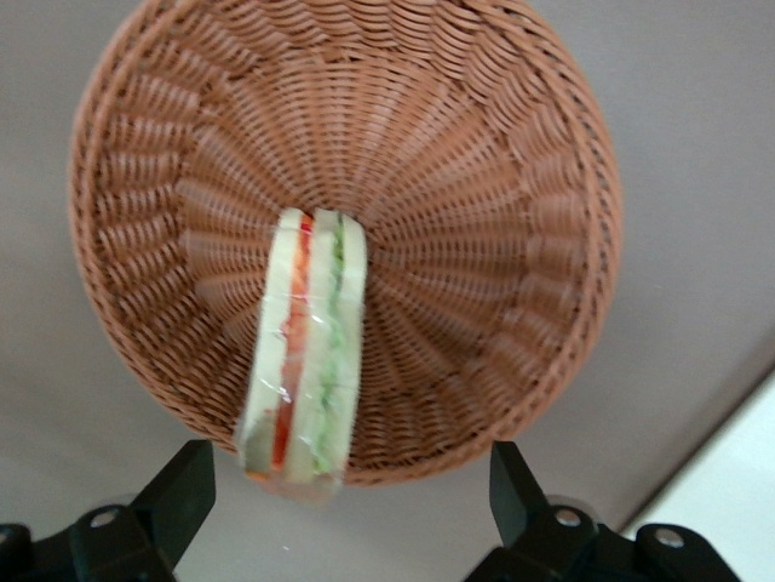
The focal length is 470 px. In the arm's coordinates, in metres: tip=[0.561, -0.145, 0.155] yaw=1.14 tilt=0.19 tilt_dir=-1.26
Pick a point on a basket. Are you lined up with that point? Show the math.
Basket: pixel (484, 182)
Spot straight below the gripper: (401, 315)
Offset right in the image ≈ 0.048 m
Offset up in the image ≈ 0.082 m
Image right, in the arm's axes = (cos(yaw), sin(yaw)) = (cos(1.14), sin(1.14)) = (0.418, 0.909)
Image up, in the arm's axes = (-sin(yaw), cos(yaw)) = (-0.909, 0.418)
Move = offset right * image right + offset up * image up = 0.048 * (0.418, 0.909) + 0.082 * (-0.909, 0.418) = (-0.054, 0.078) m
Goal = tip + move = (0.561, -0.145) + (-0.054, 0.078) = (0.507, -0.067) m
Distance to move = sqrt((-0.054)^2 + 0.078^2) = 0.095 m
Lined up (within 0.02 m)? 0.095 >= 0.02, so no
